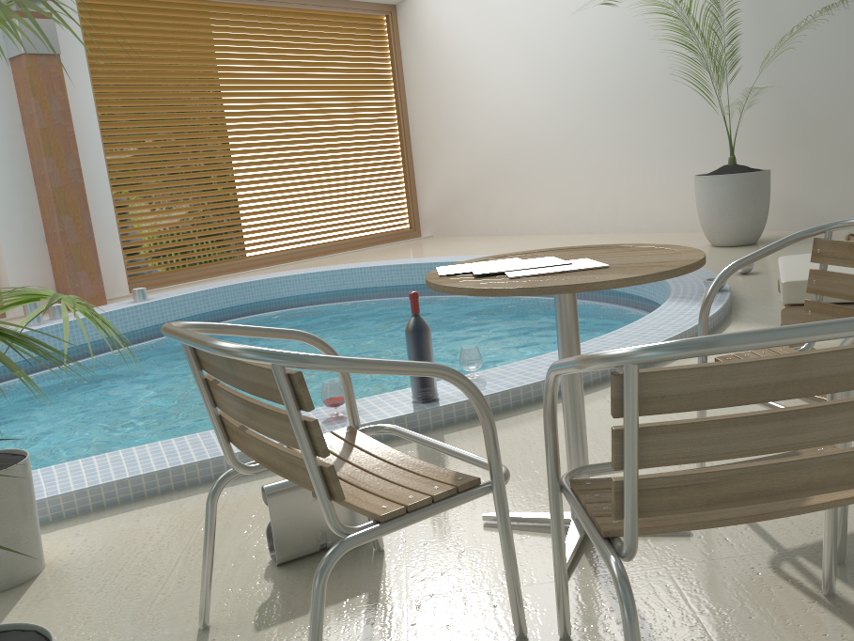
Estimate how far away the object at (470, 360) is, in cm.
356.6
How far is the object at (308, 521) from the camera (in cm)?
226.0
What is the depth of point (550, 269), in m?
2.025
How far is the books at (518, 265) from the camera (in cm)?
209.4
